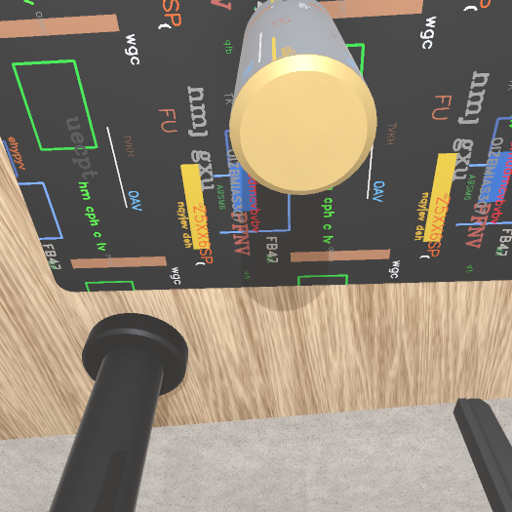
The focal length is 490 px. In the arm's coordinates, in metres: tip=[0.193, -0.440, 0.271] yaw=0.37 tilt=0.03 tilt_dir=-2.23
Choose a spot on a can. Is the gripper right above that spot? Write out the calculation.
Can: at (299, 99)
Going straight down, the gripper lands at: (244, 78)
Gap right in the picture ≈ 0.023 m
Gap up in the picture ≈ 0.033 m, after correcting for the viewing angle (in raw pixels, the point is below the landing spot)
Picture right, in the arm's axes = (cos(yaw), sin(yaw)) = (cos(0.37), sin(0.37)) = (0.932, 0.362)
Picture up, in the arm's axes = (-sin(yaw), cos(yaw)) = (-0.362, 0.932)
Move = gap right × picture right + gap up × picture up = 0.023 × (0.932, 0.362) + 0.033 × (-0.362, 0.932) = (0.009, 0.039) m
Target = tip + move = (0.193, -0.440) + (0.009, 0.039) = (0.202, -0.401) m
Distance to move = √(0.009² + 0.039²) = 0.040 m
Lined up (within 0.02 m)? 0.040 ≥ 0.02, so no
